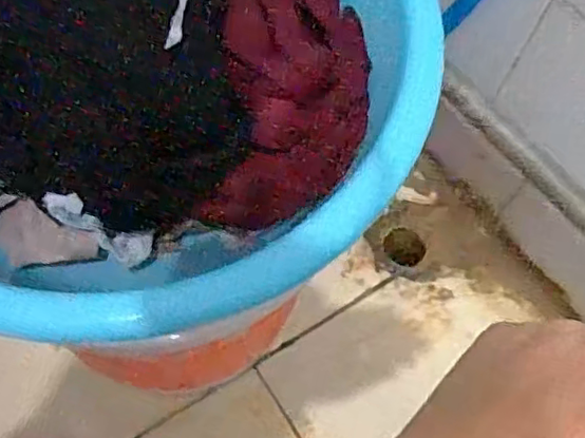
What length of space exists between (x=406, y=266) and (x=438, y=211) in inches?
2.93

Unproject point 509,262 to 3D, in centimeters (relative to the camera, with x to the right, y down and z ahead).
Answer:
(23.2, 4.5, 74.4)

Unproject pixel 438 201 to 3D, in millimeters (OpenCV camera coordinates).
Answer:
(162, -22, 762)

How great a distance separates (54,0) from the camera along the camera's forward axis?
0.351 m

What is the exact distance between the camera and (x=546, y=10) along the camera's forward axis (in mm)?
539

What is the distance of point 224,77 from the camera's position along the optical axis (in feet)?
1.230

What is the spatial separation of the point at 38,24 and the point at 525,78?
0.415 meters

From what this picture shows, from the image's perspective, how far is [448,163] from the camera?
2.499 ft

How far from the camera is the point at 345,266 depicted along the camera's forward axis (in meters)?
0.727

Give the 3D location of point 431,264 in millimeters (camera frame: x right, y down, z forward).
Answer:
(150, 49, 748)

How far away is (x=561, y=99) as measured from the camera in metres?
0.569

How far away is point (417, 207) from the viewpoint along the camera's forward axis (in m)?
0.760

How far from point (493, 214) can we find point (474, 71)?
0.659 ft

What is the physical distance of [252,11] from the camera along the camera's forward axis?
373mm

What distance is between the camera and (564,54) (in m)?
0.547
